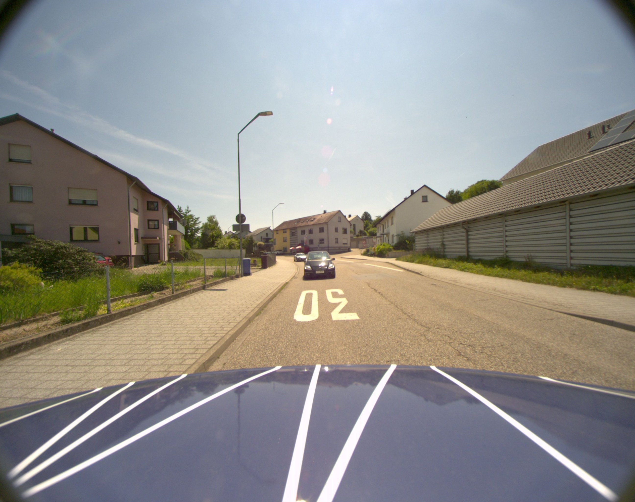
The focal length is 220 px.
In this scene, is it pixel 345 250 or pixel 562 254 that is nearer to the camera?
pixel 562 254

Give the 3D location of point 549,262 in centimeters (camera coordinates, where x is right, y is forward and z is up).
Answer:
(905, 874, -36)

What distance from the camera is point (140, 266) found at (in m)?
21.3

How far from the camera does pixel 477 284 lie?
8.80 metres

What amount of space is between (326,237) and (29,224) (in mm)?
44727

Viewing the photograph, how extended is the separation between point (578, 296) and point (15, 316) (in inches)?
543

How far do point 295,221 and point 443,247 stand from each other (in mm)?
54625

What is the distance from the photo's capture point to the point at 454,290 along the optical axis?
26.6 feet

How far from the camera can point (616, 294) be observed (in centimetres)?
573

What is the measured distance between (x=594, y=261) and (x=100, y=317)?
14.1 metres

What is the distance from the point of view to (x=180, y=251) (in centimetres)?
3223

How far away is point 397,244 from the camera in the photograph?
98.7ft

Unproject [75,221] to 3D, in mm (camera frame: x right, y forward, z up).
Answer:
(-18723, 17159, 2441)

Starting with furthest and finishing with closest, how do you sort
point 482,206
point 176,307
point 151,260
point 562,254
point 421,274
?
point 151,260 > point 482,206 > point 421,274 > point 562,254 > point 176,307

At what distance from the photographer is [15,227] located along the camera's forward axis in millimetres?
15961

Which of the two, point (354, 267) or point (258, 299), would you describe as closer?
point (258, 299)

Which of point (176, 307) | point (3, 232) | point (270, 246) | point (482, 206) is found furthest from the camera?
point (270, 246)

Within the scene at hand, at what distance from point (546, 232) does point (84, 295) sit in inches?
615

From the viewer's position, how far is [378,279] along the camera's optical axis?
11.7 meters

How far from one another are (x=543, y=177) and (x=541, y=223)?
4.42m

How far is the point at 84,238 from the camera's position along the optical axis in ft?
67.1

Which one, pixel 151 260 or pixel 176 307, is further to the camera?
pixel 151 260

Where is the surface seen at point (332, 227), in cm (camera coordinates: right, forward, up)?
(331, 5455, 641)
